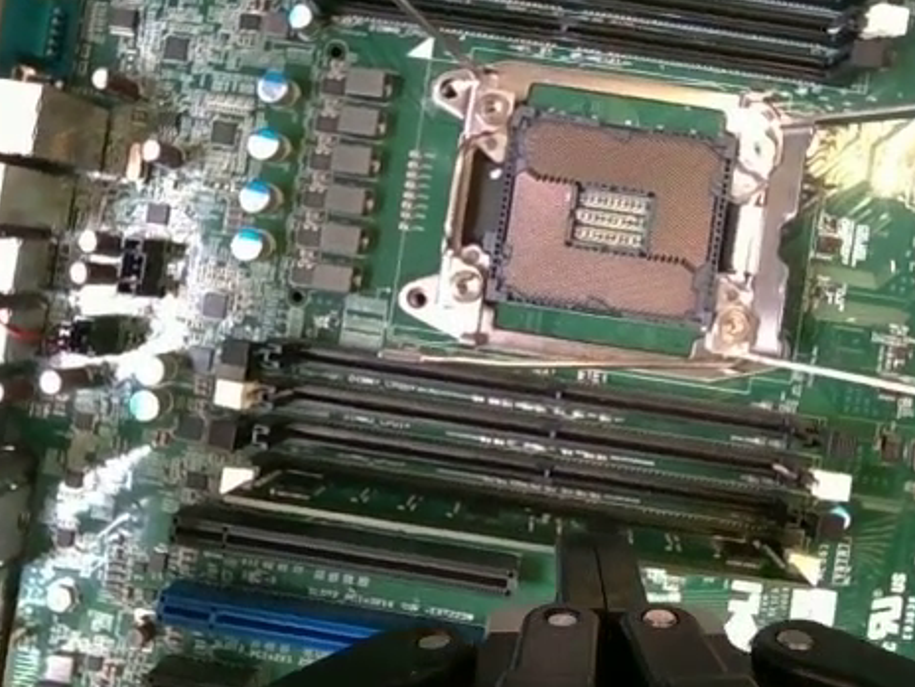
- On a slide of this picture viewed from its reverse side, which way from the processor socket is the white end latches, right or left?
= left
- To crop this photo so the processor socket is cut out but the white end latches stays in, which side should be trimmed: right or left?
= left
